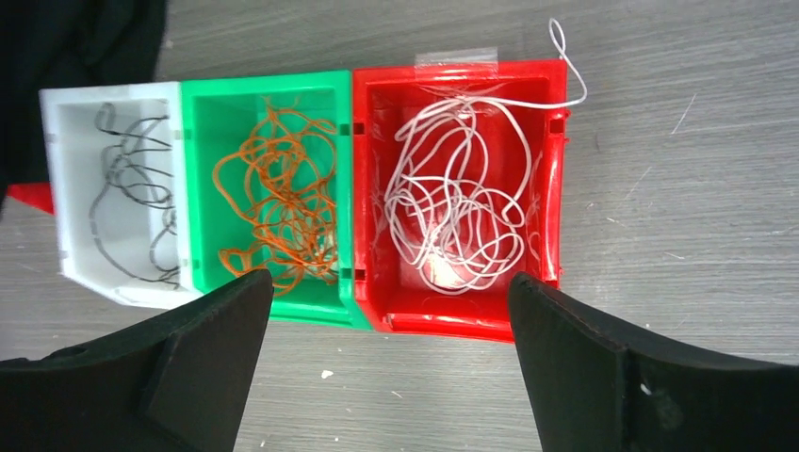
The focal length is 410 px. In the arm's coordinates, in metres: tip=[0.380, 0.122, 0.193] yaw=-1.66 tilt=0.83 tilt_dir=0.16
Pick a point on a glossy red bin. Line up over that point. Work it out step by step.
Glossy red bin: pixel (403, 308)
Where the gripper would land: (445, 240)
Offset right in the picture ≈ -0.027 m
Offset up in the picture ≈ -0.049 m
Picture right, in the arm's axes = (cos(yaw), sin(yaw)) = (cos(-1.66), sin(-1.66)) = (-0.089, -0.996)
Picture up, in the arm's axes = (-sin(yaw), cos(yaw)) = (0.996, -0.089)
Move = offset right × picture right + offset up × picture up = -0.027 × (-0.089, -0.996) + (-0.049) × (0.996, -0.089) = (-0.046, 0.031) m
Target = tip + move = (0.380, 0.122) + (-0.046, 0.031) = (0.334, 0.153) m
Length of the move = √((-0.046)² + 0.031²) = 0.055 m
Lined up before moving (within 0.02 m)? 0.055 ≥ 0.02, so no
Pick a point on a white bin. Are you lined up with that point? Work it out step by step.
White bin: pixel (112, 124)
Where the gripper would land: (445, 240)
Offset right in the picture ≈ -0.258 m
Offset up in the picture ≈ 0.089 m
Picture right, in the arm's axes = (cos(yaw), sin(yaw)) = (cos(-1.66), sin(-1.66)) = (-0.089, -0.996)
Picture up, in the arm's axes = (-sin(yaw), cos(yaw)) = (0.996, -0.089)
Move = offset right × picture right + offset up × picture up = -0.258 × (-0.089, -0.996) + 0.089 × (0.996, -0.089) = (0.112, 0.249) m
Target = tip + move = (0.380, 0.122) + (0.112, 0.249) = (0.492, 0.371) m
Length of the move = √(0.112² + 0.249²) = 0.273 m
Lined up (within 0.02 m)? 0.273 ≥ 0.02, so no
